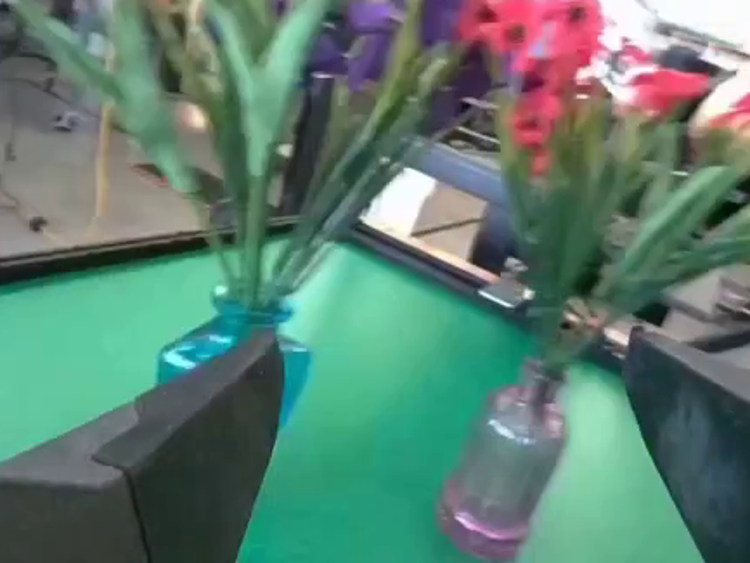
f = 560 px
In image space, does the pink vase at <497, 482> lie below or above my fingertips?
below
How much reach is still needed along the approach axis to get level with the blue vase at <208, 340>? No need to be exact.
18cm
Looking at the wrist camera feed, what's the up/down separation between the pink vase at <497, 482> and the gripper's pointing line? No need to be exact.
down: 20cm
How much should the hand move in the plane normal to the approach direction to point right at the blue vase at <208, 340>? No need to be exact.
left: 12cm and down: 10cm
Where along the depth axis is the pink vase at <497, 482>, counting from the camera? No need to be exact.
36cm
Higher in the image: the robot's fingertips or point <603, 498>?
the robot's fingertips
